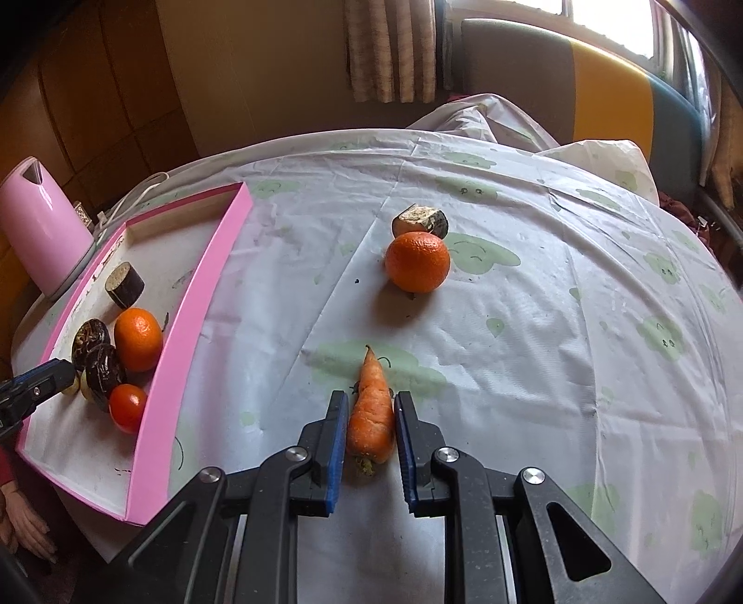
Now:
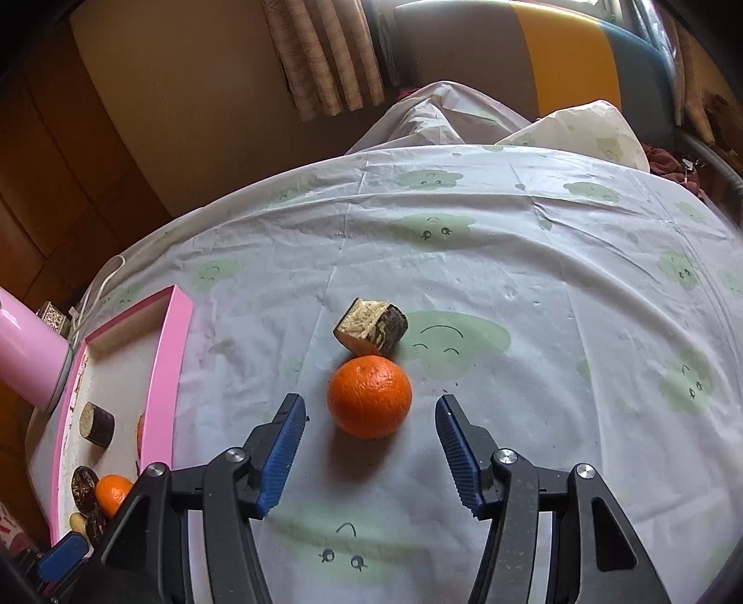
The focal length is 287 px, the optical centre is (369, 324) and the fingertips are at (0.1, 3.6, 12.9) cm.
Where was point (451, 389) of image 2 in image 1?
[475, 279]
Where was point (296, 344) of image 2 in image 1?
[351, 236]
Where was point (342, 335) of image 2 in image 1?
[400, 223]
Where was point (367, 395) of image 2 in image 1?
[422, 249]
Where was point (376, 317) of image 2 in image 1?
[429, 214]
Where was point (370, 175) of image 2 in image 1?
[421, 147]
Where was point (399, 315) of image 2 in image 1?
[444, 219]
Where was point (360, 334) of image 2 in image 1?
[416, 221]
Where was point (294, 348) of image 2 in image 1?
[349, 239]
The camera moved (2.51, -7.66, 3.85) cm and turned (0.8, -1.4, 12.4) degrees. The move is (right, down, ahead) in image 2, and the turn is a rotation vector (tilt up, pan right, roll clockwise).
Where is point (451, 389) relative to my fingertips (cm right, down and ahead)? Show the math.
Match in image 1: (475, 279)
Lens distortion: small
Corrected for the turn = (475, 279) rotated by (-0.8, 1.4, -12.4) degrees = (471, 260)
Shift in y = 260 - 389 = -129 px
Pixels from centre = 260 - 324 = -64 px
Depth = (focal length × move down - pixels from centre × move ahead) / shift = (287 × (-7.66) - (-64) × 3.85) / (-129) = (-2198.42 - (-246.4)) / (-129) = -1952.02 / (-129) = 15.1 cm
Right of the camera ≈ 4.5 cm
Down from the camera ≈ 3.6 cm
From the fingertips = (right, down, depth) - fingertips = (4.5, 3.6, 15.1) - (0.1, 3.6, 12.9) = (4.4, 0.0, 2.2) cm
Is that point where the fingertips would close? no
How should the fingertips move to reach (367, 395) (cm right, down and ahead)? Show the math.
Match in image 1: (422, 249)
Lens distortion: small
Corrected for the turn = (422, 249) rotated by (-0.8, 1.4, -12.4) degrees = (412, 243)
Shift in y = 243 - 395 = -152 px
Pixels from centre = 243 - 324 = -81 px
Depth = (focal length × move down - pixels from centre × move ahead) / shift = (287 × (-7.66) - (-81) × 3.85) / (-152) = (-2198.42 - (-311.85)) / (-152) = -1886.57 / (-152) = 12.4 cm
Right of the camera = (x - centre x) × depth / focal length = (367 - 369) × 12.4 / 287 = -0.1 cm
Down from the camera = (y - centre y) × depth / focal length = (395 - 324) × 12.4 / 287 = 3.1 cm
From the fingertips = (right, down, depth) - fingertips = (-0.1, 3.1, 12.4) - (0.1, 3.6, 12.9) = (-0.2, -0.5, -0.5) cm
Is that point where the fingertips would close? yes
